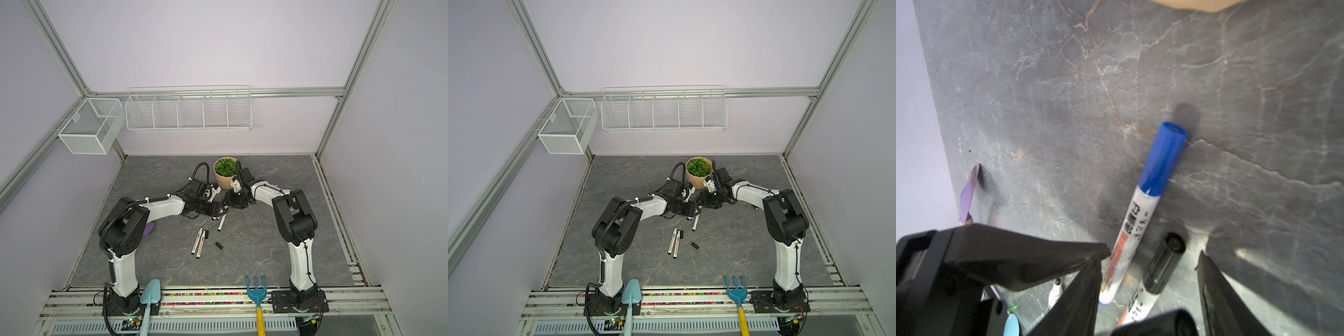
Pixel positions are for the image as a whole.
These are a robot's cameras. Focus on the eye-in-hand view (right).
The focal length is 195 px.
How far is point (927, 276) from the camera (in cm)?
9.7
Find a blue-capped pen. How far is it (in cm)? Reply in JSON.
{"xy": [1149, 182], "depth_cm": 9.7}
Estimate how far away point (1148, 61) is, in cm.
9.9
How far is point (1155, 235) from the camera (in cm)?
11.7
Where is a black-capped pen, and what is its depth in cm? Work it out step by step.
Location: (1161, 267)
Edges: (1143, 277), (1164, 288)
Size in the image = sqrt((1164 - 1143)^2 + (288 - 277)^2) = 24 px
Actual size: about 1.3 cm
Distance = focal length * actual size / size in the image = 195 * 1.3 / 24 = 10.6 cm
